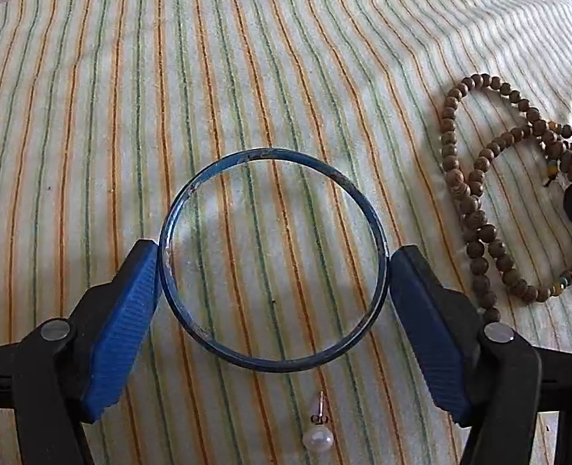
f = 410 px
Guess how far point (340, 69) is from the lens. (in cm) Digits only.

16

Next, the distance between point (334, 378) and point (340, 69). (in cm) Digits only.

12

i need the depth for point (316, 103)
(in cm) Digits only.

16

How far from the camera would you say point (452, 297) is? (in cm) Digits only.

9

Is distance camera to point (404, 181) smaller than 20 cm? Yes or no?

Yes

Out of point (419, 322) and point (263, 285), which one is the farther away?

point (263, 285)

So is point (334, 378) further from the camera than 20 cm, would you say? Yes or no?

No

Point (419, 322) is how far from point (263, 285)? (in cm) Digits only.

5

